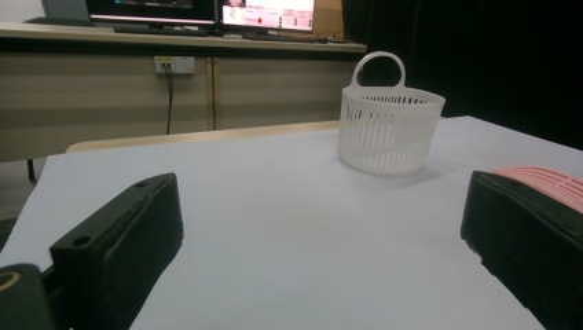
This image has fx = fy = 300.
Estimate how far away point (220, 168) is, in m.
0.371
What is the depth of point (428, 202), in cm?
33.3
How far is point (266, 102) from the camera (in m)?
1.643
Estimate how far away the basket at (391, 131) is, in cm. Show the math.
Real size: about 12.2 cm
Edges: (341, 100), (433, 130)
Apparent size = sqrt((433 - 341)^2 + (130 - 100)^2) = 97 px
Distance from the camera = focal length * real size / apparent size = 300 * 12.2 / 97 = 37.7 cm
